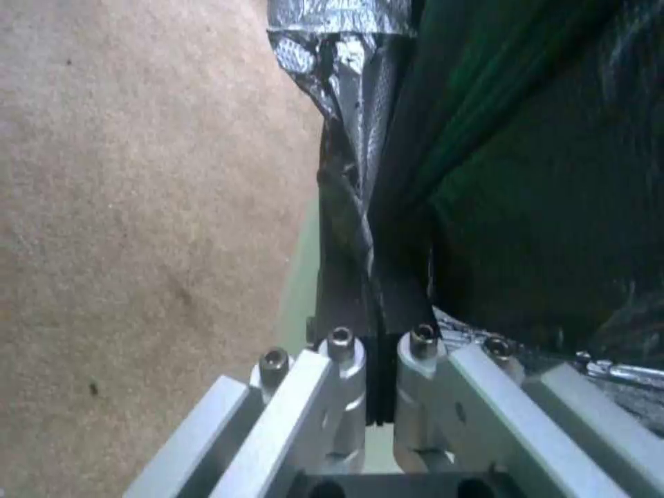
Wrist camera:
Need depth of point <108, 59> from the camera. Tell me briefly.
From where the picture was taken, point <108, 59> is about 454 mm away.
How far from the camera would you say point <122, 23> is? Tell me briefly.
From where the picture was taken, point <122, 23> is about 506 mm away.
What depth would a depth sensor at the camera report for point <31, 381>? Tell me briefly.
From where the picture was taken, point <31, 381> is about 269 mm away.
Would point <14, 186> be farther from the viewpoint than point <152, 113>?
no
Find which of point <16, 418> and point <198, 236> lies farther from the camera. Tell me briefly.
Looking at point <16, 418> and point <198, 236>, the one further back is point <198, 236>.
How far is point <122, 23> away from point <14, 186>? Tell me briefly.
A string stretched from point <122, 23> to point <14, 186> would measure 286 mm.
